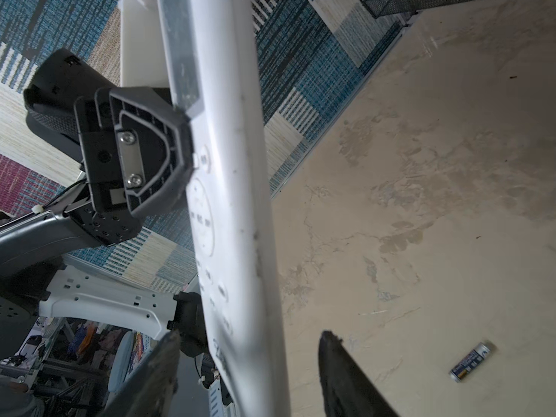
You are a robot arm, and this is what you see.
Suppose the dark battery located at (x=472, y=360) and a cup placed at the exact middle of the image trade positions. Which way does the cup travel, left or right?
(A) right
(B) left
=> (A) right
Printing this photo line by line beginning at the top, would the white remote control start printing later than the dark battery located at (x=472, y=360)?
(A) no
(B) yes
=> (A) no
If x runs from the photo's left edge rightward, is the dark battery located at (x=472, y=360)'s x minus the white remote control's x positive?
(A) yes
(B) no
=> (A) yes
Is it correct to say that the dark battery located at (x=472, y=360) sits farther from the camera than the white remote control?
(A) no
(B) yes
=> (B) yes
